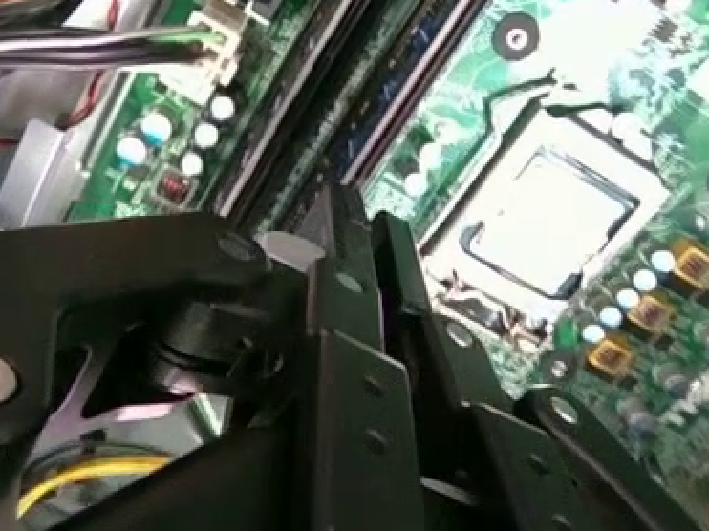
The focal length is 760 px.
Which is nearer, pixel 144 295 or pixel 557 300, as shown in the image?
pixel 144 295

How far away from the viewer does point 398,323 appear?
133 mm

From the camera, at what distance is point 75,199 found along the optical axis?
0.222m

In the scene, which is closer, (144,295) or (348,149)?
(144,295)

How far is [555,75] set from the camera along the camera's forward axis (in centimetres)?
20.4

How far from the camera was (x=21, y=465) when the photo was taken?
7.2 centimetres

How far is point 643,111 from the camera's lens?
0.209 m

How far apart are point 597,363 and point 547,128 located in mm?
78

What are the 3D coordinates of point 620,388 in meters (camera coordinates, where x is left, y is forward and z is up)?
(-0.087, 0.253, -0.041)

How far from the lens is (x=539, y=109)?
0.204 metres

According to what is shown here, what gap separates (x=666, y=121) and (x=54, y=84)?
6.71 inches

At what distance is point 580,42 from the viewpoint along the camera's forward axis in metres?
0.200

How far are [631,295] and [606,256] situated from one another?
15 millimetres

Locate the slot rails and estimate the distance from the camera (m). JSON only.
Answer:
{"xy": [423, 39], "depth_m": 0.187}

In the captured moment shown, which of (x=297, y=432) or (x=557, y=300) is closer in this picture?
(x=297, y=432)

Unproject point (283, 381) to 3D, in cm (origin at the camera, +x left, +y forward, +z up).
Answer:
(1.0, 10.9, -1.7)

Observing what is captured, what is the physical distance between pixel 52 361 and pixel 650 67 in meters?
0.178

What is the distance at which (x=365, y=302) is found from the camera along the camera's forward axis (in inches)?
4.82
